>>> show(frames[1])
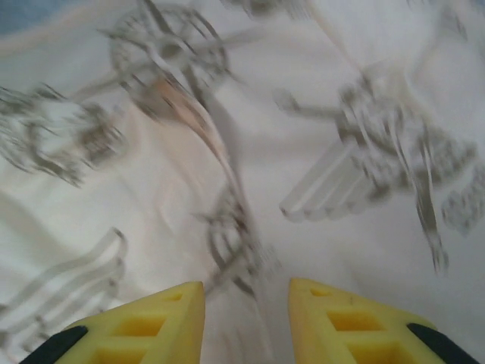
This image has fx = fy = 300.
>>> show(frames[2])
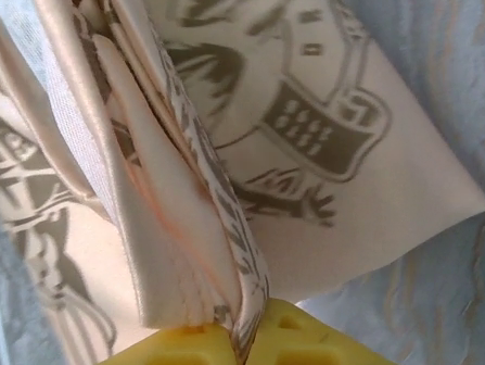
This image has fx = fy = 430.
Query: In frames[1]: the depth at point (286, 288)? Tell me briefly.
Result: The depth is 14.3 centimetres.
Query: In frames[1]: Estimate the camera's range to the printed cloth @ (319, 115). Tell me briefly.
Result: About 18.1 centimetres.
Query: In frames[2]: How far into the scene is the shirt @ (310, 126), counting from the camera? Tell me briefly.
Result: About 11.3 centimetres from the camera.
